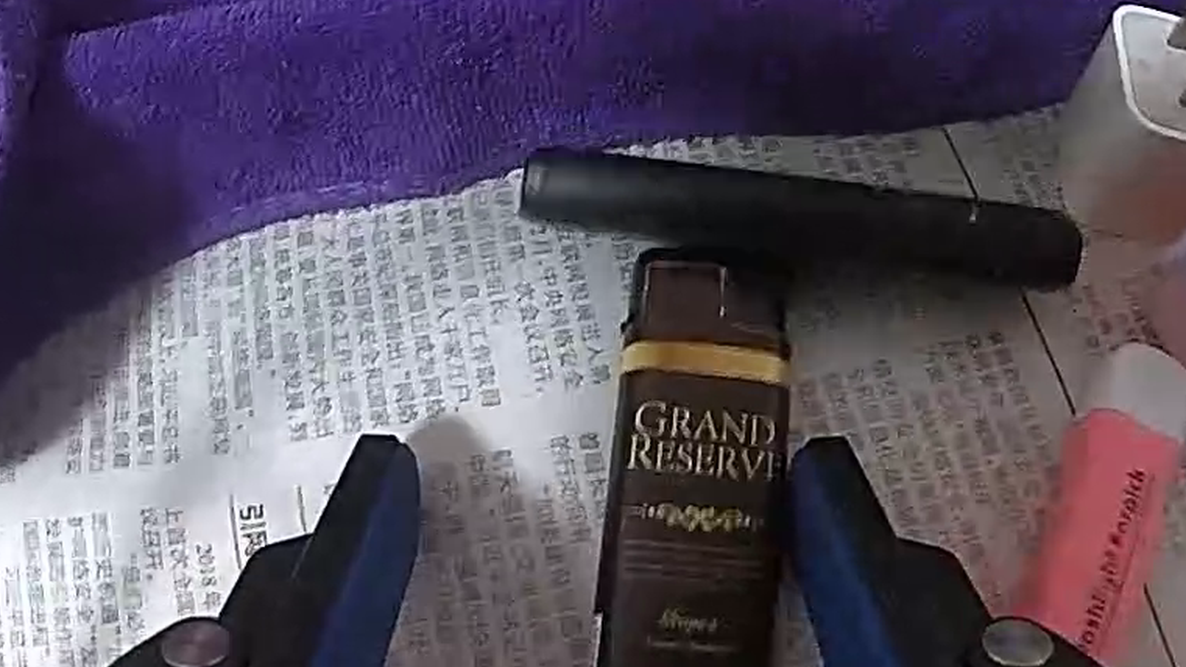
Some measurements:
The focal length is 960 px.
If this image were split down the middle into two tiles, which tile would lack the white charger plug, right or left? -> Left.
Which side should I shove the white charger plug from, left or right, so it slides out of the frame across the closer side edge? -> Left.
